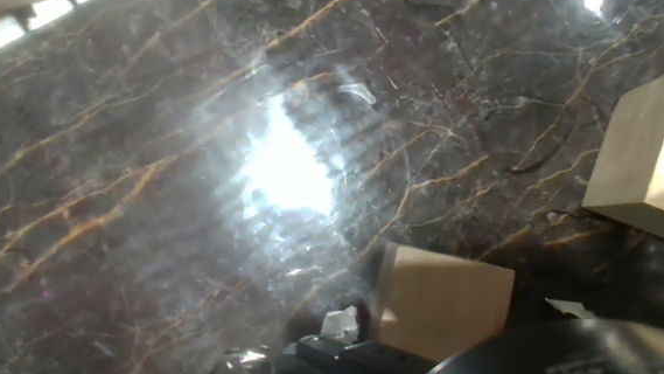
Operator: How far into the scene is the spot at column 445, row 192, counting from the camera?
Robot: 0.261 m
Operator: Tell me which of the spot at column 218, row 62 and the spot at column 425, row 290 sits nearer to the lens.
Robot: the spot at column 425, row 290
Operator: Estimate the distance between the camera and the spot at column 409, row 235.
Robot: 0.259 m
